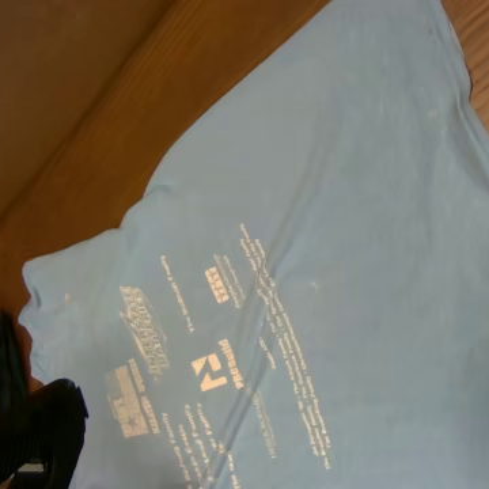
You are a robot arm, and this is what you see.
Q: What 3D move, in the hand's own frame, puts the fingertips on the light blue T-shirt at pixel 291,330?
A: 0.1 cm to the left, 19.7 cm down and 30.0 cm forward.
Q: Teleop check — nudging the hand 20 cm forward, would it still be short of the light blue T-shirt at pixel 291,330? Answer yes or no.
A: Yes.
